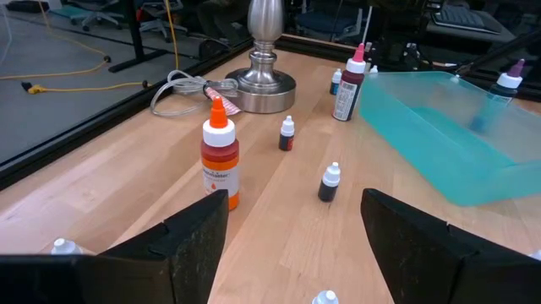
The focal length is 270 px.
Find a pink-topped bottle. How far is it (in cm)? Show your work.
Pixel: (352, 79)
Edges: (341, 120), (362, 44)
Apparent span = sqrt((362 - 341)^2 + (120 - 44)^2) = 79 px
Actual span ≈ 12.0 cm
Depth = focal length * actual span / apparent span = 270 * 12.0 / 79 = 41.0 cm
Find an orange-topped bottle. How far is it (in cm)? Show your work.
Pixel: (221, 143)
Edges: (201, 153), (238, 153)
Apparent span = 238 - 201 = 37 px
Actual span ≈ 3.3 cm
Depth = focal length * actual span / apparent span = 270 * 3.3 / 37 = 24.1 cm
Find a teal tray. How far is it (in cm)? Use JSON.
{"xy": [465, 135], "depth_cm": 47.3}
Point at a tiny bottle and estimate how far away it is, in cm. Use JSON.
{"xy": [331, 176], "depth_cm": 28.8}
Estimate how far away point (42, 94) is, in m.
2.261
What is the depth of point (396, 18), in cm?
61.6
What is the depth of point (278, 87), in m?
0.457
